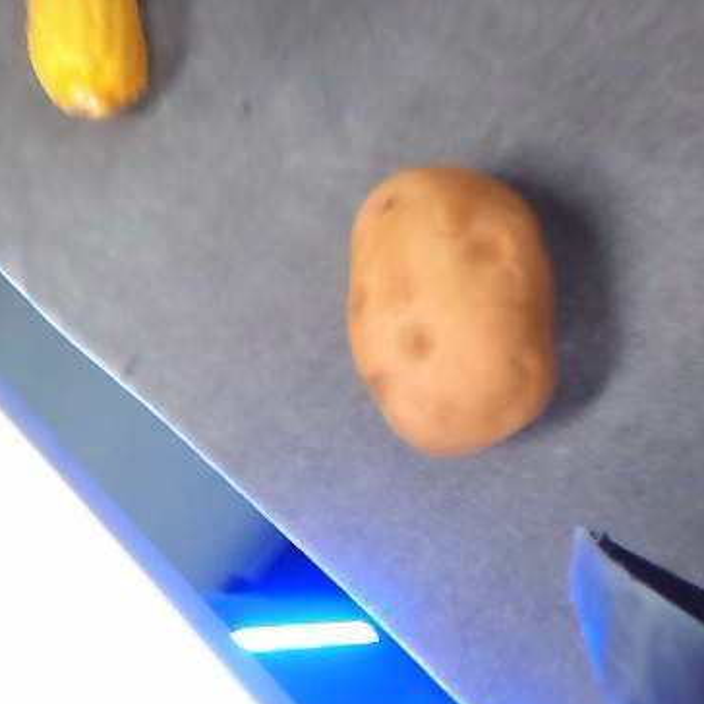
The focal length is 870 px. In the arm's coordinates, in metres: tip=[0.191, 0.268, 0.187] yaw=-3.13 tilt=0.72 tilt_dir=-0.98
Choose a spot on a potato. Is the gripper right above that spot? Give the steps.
Potato: at (453, 283)
Where the gripper would land: (528, 585)
Error right in the image ≈ -0.006 m
Error up in the image ≈ 0.085 m
Image right, in the arm's axes = (cos(yaw), sin(yaw)) = (cos(-3.13), sin(-3.13)) = (-1.000, -0.012)
Image up, in the arm's axes = (-sin(yaw), cos(yaw)) = (0.012, -1.000)
Move = error right × image right + error up × image up = -0.006 × (-1.000, -0.012) + 0.085 × (0.012, -1.000) = (0.007, -0.085) m
New position = tip + move = (0.191, 0.268) + (0.007, -0.085) = (0.198, 0.183) m
Length of the move = √(0.007² + (-0.085)²) = 0.085 m
Lined up (within 0.02 m)? 0.085 ≥ 0.02, so no
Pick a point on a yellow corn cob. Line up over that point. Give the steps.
Yellow corn cob: at (84, 16)
Where the gripper would land: (528, 585)
Error right in the image ≈ -0.158 m
Error up in the image ≈ 0.223 m
Image right, in the arm's axes = (cos(yaw), sin(yaw)) = (cos(-3.13), sin(-3.13)) = (-1.000, -0.012)
Image up, in the arm's axes = (-sin(yaw), cos(yaw)) = (0.012, -1.000)
Move = error right × image right + error up × image up = -0.158 × (-1.000, -0.012) + 0.223 × (0.012, -1.000) = (0.161, -0.221) m
New position = tip + move = (0.191, 0.268) + (0.161, -0.221) = (0.352, 0.047) m
Length of the move = √(0.161² + (-0.221)²) = 0.273 m
Lined up to begin with (within 0.02 m)? 0.273 ≥ 0.02, so no
